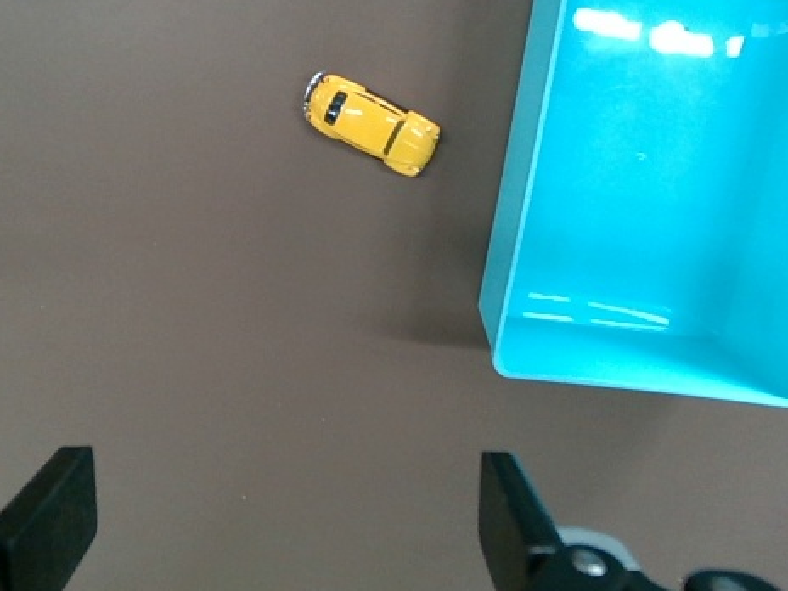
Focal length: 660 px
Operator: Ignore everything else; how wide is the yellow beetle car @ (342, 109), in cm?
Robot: Approx. 4.3 centimeters.
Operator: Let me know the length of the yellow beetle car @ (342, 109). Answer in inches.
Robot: Approx. 4.4 inches.
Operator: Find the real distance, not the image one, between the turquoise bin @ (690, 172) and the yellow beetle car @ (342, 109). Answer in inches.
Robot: Approx. 11.7 inches.
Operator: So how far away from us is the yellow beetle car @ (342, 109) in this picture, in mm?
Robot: Approx. 503 millimeters.
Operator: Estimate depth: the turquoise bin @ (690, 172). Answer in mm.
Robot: Approx. 544 millimeters.
